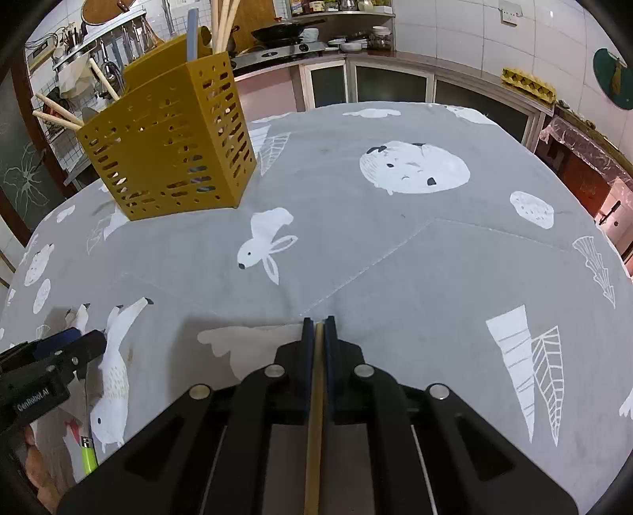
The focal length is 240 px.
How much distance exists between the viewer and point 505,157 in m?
0.215

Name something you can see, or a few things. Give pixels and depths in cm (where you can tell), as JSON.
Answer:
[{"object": "kitchen counter", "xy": [356, 54], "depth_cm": 96.6}, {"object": "stove", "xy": [285, 49]}]

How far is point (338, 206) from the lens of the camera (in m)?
0.180

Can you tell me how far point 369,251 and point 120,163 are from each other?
230 mm

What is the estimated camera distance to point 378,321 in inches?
4.89

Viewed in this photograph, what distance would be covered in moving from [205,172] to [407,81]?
47.20 inches

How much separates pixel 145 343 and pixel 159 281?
50 millimetres

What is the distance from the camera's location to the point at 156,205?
0.653 ft

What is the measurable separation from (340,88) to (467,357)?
4.885ft

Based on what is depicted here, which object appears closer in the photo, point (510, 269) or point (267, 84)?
point (510, 269)

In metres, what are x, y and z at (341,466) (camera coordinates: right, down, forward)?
(0.011, 0.094, 0.082)

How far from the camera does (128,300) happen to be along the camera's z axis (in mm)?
149

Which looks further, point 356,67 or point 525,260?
point 356,67

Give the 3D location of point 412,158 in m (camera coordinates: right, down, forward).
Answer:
(0.094, -0.100, 0.213)

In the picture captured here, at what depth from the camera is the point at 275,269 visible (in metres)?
0.152

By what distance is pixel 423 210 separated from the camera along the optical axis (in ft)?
0.554

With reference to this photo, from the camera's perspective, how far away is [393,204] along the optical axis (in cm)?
17.6

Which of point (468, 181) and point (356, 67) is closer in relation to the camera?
point (468, 181)
